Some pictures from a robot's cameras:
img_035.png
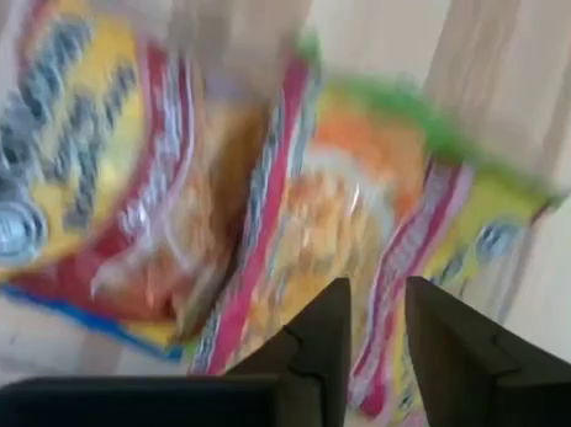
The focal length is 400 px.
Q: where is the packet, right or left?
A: left
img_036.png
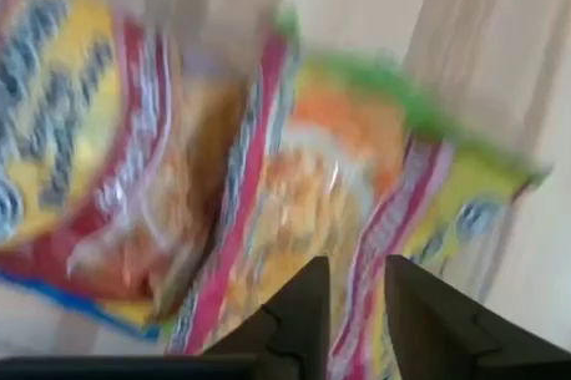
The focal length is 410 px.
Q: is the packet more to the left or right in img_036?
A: left
